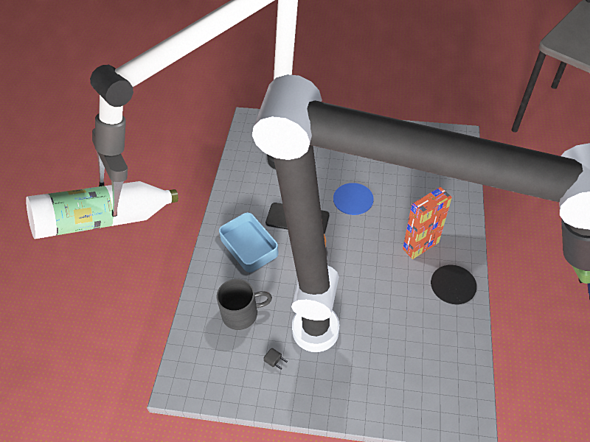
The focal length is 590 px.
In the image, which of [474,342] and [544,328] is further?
[544,328]

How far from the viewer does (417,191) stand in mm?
1536

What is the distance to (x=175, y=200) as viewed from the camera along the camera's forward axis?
1.355m

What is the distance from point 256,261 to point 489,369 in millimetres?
559

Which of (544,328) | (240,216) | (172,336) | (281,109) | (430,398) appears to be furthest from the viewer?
(544,328)

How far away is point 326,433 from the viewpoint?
1181 mm

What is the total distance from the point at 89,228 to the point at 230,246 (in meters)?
0.322

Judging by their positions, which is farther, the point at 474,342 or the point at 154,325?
the point at 154,325

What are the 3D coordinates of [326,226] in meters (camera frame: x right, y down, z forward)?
(0.077, 0.014, 1.469)

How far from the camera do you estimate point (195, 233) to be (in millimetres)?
2383

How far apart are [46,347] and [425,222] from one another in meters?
1.478

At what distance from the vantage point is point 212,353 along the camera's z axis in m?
1.281

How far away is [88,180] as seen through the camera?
256.9 centimetres

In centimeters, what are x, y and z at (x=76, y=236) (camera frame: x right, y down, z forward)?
(-88.0, 6.1, 239.2)

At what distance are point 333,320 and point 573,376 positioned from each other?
1137mm

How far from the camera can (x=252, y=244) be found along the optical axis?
1.446 meters

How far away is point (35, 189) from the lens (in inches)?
100.28
